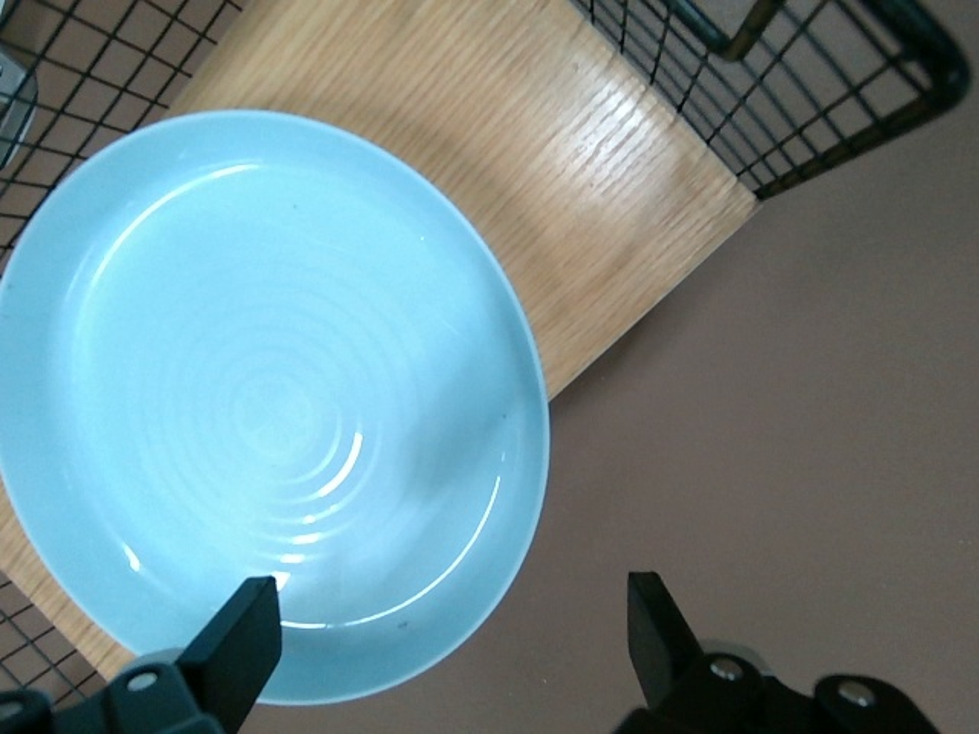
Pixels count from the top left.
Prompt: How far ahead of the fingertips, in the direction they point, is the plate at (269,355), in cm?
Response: The plate at (269,355) is 3.4 centimeters ahead.

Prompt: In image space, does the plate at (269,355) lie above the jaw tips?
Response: Yes.

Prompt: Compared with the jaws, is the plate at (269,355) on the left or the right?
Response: Left, that's it.

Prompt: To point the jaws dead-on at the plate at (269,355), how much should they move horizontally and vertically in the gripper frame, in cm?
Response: You'd move 6.1 centimeters to the left and 6.1 centimeters up.

